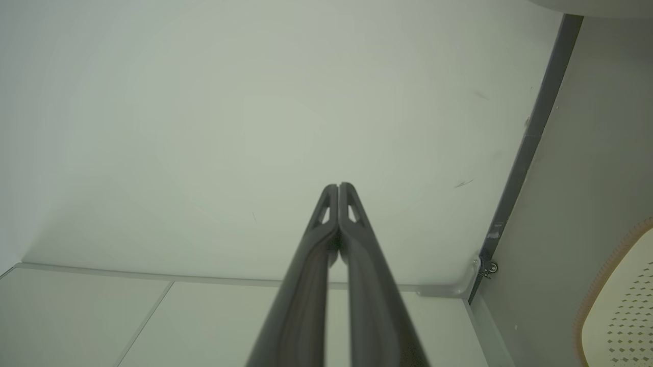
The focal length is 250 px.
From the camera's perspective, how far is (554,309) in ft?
2.085

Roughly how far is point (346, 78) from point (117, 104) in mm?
657

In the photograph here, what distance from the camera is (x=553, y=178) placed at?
64.9 centimetres

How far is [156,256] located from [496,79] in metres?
1.338

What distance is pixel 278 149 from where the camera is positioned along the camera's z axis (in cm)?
76.4

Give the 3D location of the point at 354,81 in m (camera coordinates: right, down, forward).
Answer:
(0.072, -0.313, 0.650)

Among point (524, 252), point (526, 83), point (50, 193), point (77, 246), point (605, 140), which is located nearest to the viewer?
point (605, 140)

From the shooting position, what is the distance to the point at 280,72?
2.116 ft

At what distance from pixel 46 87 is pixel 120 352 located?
2.859 feet

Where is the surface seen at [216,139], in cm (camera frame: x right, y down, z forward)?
(-33.0, -18.9, 75.4)

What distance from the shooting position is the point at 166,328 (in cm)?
91.8

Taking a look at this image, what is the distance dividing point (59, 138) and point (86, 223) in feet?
1.172

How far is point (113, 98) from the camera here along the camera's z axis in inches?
27.46

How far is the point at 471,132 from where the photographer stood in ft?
2.324

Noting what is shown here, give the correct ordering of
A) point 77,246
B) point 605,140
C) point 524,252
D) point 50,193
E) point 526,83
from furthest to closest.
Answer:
point 77,246 > point 50,193 > point 524,252 > point 526,83 > point 605,140

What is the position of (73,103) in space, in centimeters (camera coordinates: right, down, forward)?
(-74.6, -29.1, 70.8)

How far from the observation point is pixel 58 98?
2.297 ft

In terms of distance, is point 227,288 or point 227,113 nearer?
point 227,113

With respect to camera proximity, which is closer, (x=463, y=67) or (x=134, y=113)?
(x=463, y=67)

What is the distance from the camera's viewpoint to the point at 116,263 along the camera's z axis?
1.089 meters

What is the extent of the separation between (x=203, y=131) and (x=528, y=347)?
1.161 meters

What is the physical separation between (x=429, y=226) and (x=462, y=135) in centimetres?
33.1

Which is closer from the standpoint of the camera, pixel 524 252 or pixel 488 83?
pixel 488 83
